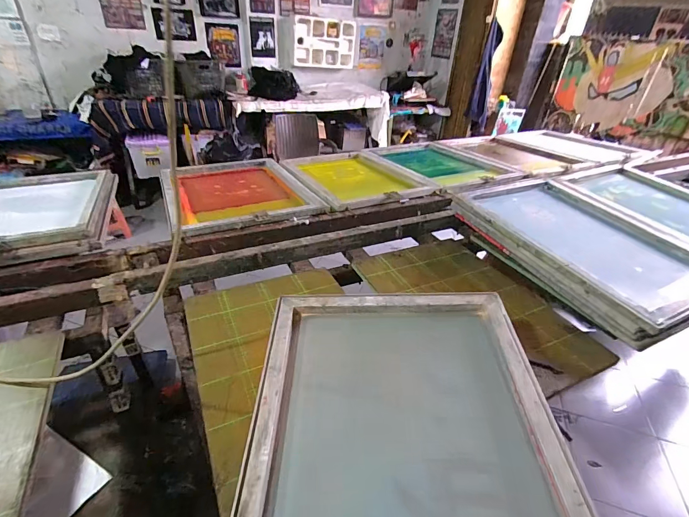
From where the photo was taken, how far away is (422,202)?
1.542 meters

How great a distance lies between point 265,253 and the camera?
3.640 ft

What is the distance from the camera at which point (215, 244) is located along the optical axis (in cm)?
118.6

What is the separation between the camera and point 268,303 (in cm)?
94.6

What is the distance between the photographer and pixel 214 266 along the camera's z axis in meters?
1.066

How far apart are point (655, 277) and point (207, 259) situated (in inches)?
51.59

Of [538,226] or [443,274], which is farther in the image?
[538,226]

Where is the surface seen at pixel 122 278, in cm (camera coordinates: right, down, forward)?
(-59.1, 5.4, 95.3)

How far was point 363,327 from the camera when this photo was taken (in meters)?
0.746

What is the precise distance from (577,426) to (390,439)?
1708 mm

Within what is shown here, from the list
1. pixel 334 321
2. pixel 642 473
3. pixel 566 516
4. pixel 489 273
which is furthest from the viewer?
pixel 642 473

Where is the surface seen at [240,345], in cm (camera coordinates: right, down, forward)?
(-23.5, 19.8, 81.3)

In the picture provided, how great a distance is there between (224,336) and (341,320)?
0.295 m

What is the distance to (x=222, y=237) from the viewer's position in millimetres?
1196

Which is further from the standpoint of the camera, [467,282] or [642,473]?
[642,473]

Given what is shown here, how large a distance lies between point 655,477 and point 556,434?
5.523 feet

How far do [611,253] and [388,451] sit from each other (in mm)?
983

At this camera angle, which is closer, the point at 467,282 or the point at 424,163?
the point at 467,282

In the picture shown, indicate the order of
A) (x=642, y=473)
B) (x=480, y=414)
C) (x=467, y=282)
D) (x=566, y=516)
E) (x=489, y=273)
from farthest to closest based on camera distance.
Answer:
(x=642, y=473) > (x=489, y=273) > (x=467, y=282) > (x=480, y=414) > (x=566, y=516)

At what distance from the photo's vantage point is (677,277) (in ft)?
3.459

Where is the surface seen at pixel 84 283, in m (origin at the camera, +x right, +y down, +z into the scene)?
(-0.747, 0.072, 1.030)

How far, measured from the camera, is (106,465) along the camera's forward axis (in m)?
1.242

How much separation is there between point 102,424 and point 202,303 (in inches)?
30.67
